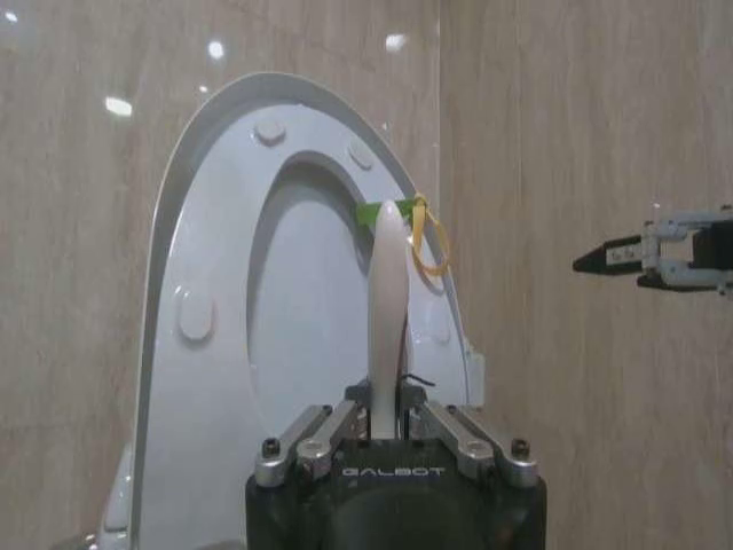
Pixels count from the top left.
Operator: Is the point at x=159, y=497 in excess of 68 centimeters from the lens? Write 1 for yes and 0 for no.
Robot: 0
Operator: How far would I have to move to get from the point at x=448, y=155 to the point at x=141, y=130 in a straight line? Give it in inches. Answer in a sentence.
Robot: A straight line from the point at x=448, y=155 to the point at x=141, y=130 would be 27.9 inches long.
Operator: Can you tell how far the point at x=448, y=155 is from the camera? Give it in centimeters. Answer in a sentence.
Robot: From the viewpoint of this photo, the point at x=448, y=155 is 100.0 centimeters away.
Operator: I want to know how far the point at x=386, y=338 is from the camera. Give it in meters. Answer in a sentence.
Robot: The camera is separated from the point at x=386, y=338 by 0.177 meters.
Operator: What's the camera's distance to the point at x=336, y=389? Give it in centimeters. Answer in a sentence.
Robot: In this image, the depth of the point at x=336, y=389 is roughly 48.1 centimeters.
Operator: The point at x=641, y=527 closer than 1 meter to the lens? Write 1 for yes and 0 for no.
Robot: 1
